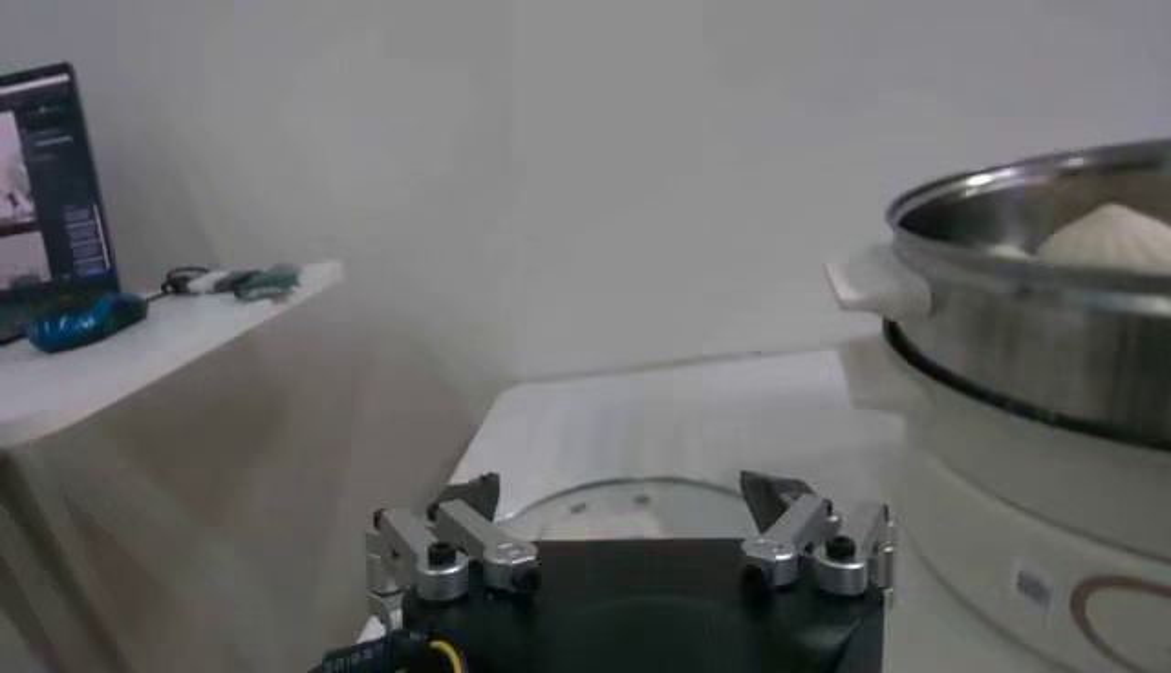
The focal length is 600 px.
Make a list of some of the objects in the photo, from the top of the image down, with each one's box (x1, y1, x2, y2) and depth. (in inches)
1. laptop: [0, 64, 119, 344]; 25.2 in
2. white steamed bun: [1037, 203, 1171, 272]; 13.6 in
3. blue computer mouse: [26, 293, 148, 353]; 18.8 in

